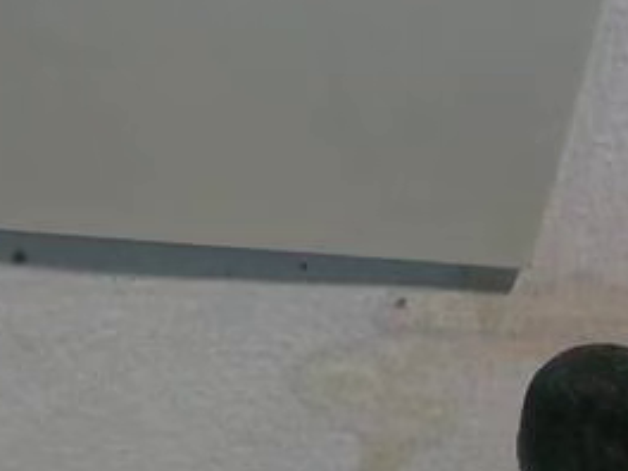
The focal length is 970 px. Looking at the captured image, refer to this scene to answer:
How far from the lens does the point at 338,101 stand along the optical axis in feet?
0.88

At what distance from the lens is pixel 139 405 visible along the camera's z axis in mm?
290

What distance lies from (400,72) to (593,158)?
0.07m

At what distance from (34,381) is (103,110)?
8.5 cm

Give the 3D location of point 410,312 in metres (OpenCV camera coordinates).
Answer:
(0.028, 0.024, 0.300)

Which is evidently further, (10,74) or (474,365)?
(474,365)

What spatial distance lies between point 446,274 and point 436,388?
0.04m

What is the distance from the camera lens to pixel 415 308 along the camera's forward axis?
30.0 centimetres

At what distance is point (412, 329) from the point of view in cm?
30.3

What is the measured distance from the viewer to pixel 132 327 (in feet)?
0.92

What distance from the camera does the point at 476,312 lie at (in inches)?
12.04

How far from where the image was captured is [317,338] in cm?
29.6

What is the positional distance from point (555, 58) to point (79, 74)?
13.0 cm

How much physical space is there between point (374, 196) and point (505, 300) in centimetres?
5.7

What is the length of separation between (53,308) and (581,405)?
203mm

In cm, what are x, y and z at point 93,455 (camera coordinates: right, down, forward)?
(-6.8, 6.9, 29.2)

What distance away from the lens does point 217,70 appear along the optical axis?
0.26 meters

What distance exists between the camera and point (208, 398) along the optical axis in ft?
0.97

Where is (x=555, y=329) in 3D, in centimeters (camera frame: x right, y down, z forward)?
(7.4, 3.0, 31.5)

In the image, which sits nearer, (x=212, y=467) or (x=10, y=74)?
(x=10, y=74)
